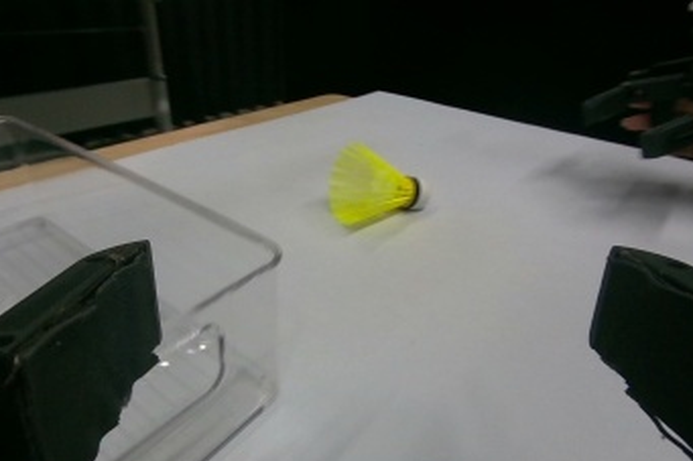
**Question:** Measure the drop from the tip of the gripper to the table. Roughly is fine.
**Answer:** The drop is 11 cm.

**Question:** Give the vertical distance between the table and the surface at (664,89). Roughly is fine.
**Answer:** Its height is 10 cm.

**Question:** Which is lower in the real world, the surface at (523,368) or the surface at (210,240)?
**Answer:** It's the surface at (523,368).

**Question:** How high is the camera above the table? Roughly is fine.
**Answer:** The camera is at 17 cm.

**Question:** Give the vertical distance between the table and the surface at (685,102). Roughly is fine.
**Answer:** It's 9 cm up.

